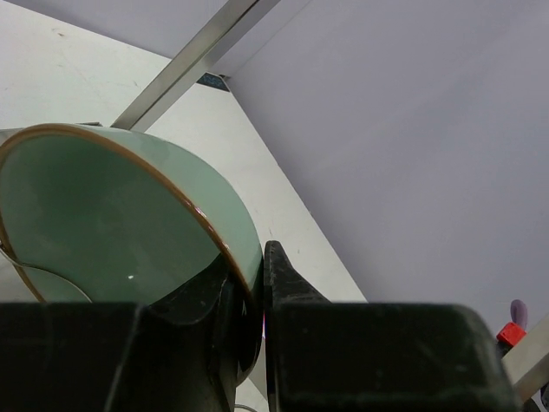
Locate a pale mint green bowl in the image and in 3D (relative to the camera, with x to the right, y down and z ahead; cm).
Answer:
[101,224], at (-7.9, 0.8, 15.4)

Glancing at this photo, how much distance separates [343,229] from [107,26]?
1.540 ft

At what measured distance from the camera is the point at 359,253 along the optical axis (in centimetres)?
62.0

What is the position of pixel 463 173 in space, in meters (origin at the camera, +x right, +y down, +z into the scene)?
(0.298, -0.052, 0.540)

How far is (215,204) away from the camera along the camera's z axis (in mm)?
110

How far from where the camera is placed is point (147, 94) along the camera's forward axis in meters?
0.17

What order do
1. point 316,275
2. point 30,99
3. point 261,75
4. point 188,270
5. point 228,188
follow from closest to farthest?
point 228,188 → point 188,270 → point 30,99 → point 316,275 → point 261,75

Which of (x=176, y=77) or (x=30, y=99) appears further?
(x=30, y=99)

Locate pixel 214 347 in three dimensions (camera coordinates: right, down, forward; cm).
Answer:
(-1.1, 2.6, 6.1)

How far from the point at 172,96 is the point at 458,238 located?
53.3 centimetres

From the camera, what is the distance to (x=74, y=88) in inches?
11.95

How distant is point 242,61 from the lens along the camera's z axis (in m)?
0.63

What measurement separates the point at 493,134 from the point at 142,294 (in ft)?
1.81

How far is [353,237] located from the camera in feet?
2.03

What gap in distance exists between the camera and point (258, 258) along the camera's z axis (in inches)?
4.69

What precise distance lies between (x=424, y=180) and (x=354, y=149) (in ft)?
0.41

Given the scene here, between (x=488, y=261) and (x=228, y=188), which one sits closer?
(x=228, y=188)

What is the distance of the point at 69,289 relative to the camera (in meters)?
0.15
